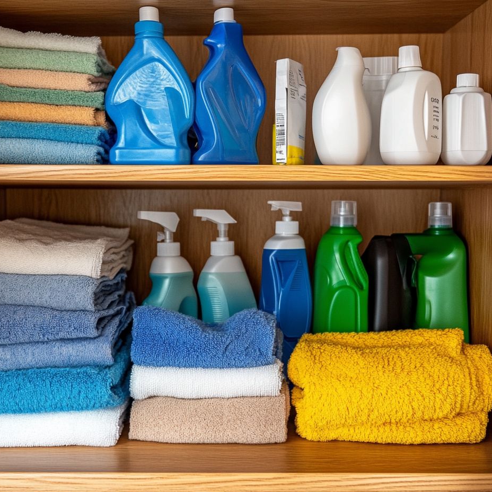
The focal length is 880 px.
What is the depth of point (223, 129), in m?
1.480
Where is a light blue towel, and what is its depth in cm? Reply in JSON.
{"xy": [33, 388], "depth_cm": 146.0}
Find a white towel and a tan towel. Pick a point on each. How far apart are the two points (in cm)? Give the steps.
White towel: at (45, 249), depth ≈ 152.8 cm
Tan towel: at (212, 420), depth ≈ 145.9 cm
Offset across the image ≈ 40.3 cm
Depth offset = 152.8 - 145.9 = 6.9 cm
Straight-line distance = sqrt(offset across the image^2 + depth offset^2) = sqrt(40.3^2 + 6.9^2) = 40.9 cm
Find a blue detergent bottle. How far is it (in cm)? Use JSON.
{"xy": [287, 279], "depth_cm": 163.3}
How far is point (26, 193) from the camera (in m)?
1.779
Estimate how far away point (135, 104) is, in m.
1.478
